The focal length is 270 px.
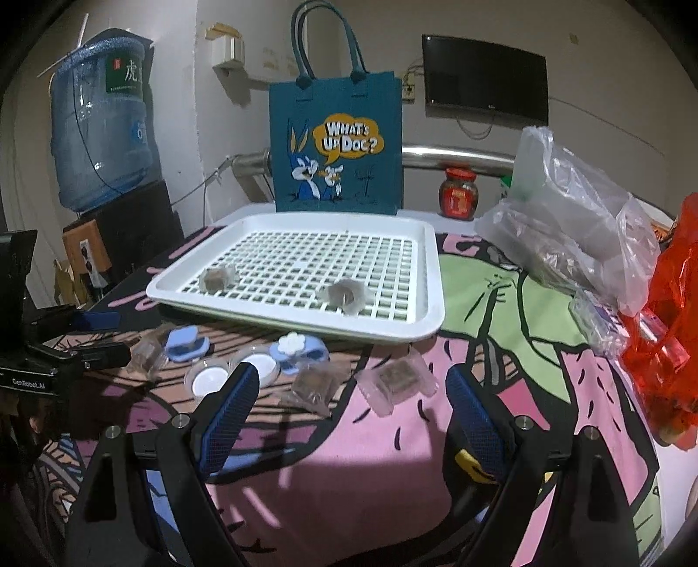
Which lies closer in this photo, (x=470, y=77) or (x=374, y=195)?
(x=374, y=195)

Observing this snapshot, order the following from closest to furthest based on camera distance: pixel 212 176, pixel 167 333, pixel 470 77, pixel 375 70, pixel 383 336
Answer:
pixel 383 336 → pixel 167 333 → pixel 212 176 → pixel 470 77 → pixel 375 70

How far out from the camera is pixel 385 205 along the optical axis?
1.605ft

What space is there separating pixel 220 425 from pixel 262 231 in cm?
39.9

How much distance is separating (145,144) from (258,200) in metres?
0.396

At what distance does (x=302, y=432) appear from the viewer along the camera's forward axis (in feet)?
0.510

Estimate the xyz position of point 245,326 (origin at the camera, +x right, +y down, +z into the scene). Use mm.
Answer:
(-103, 33, 245)

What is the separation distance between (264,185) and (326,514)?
0.841m

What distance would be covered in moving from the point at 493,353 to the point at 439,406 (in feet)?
0.241

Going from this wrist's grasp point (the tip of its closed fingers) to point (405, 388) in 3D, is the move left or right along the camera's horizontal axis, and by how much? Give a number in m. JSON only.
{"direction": "right", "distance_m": 0.035}

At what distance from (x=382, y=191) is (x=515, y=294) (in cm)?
31.2

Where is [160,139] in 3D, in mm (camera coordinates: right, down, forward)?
(-482, -388, 465)

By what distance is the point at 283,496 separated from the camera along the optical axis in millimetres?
116

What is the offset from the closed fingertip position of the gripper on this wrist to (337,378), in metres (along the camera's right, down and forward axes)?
(-0.010, 0.022, 0.049)

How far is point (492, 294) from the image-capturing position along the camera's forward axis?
0.887ft

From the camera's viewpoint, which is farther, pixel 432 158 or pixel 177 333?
pixel 432 158

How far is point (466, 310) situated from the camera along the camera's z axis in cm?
25.3

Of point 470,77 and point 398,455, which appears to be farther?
point 470,77

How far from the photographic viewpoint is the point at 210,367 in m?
0.196

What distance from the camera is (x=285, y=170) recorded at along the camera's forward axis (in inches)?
19.76

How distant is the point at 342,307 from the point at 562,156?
13.04 inches

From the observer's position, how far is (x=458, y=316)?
0.245m

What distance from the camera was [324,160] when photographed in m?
0.482

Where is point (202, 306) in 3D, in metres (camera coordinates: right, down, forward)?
(-0.133, 0.012, 0.214)

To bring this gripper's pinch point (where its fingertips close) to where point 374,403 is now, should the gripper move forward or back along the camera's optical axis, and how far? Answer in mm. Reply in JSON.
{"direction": "forward", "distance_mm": 44}

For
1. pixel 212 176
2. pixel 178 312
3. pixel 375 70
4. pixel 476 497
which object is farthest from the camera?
pixel 375 70

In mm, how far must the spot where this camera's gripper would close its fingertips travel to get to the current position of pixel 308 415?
66
